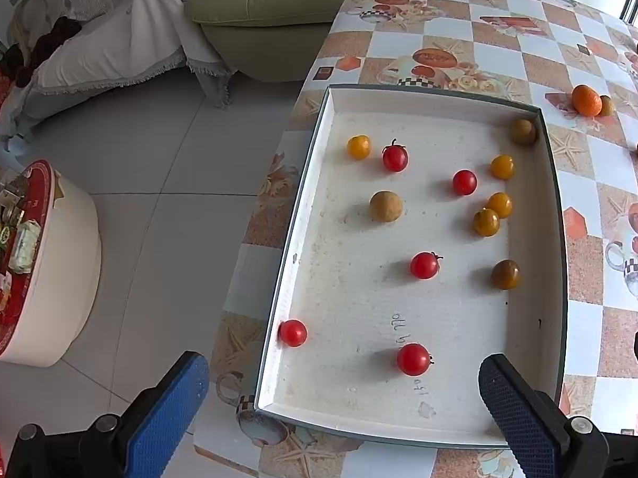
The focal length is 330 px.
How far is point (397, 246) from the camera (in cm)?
25.3
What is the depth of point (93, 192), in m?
1.14
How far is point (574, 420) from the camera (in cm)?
6.3
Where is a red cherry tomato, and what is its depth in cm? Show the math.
Location: (413, 358)
Edge pixels: (396, 359), (430, 359)
Size in pixels = 430 - 396 = 34 px
Real size ≈ 2.3 cm
Depth = focal length × real size / size in pixels = 330 × 2.3 / 34 = 22.3 cm
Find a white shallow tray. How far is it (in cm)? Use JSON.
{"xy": [346, 282], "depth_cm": 25.1}
